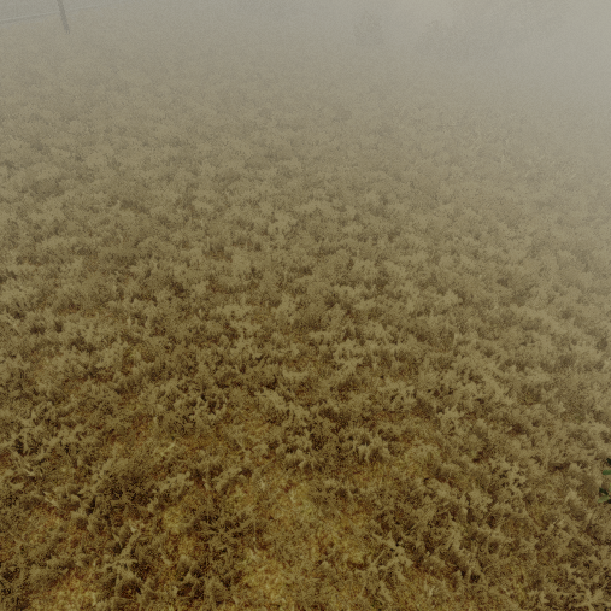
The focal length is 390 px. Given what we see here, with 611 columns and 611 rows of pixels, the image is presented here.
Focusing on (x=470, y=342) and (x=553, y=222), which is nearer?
(x=470, y=342)

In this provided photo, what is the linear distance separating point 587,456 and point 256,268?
24.1 feet

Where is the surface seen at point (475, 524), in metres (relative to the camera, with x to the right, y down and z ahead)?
(2.38, 3.07, 5.16)

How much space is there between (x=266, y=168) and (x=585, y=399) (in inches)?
448

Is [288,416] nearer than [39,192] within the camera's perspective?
Yes

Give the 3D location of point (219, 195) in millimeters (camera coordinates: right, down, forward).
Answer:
(-2437, -3148, 11405)

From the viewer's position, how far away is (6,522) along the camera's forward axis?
194 inches

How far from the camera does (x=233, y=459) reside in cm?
596

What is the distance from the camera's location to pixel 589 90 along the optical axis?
33603 mm

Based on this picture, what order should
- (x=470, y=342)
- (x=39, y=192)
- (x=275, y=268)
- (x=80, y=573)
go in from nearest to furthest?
(x=80, y=573), (x=470, y=342), (x=275, y=268), (x=39, y=192)

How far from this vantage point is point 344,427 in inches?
258

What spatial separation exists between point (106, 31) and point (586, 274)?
31890mm

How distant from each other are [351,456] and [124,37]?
3039 cm

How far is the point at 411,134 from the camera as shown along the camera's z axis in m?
18.3

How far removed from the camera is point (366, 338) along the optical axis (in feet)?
26.2

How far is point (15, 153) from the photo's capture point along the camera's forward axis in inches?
478

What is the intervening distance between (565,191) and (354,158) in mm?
8716

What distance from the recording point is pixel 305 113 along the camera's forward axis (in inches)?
723

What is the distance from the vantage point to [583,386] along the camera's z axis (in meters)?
6.87

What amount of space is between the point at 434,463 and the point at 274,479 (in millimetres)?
2515

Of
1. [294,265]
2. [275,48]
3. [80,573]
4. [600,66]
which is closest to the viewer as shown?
[80,573]

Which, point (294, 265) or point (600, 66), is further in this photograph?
point (600, 66)
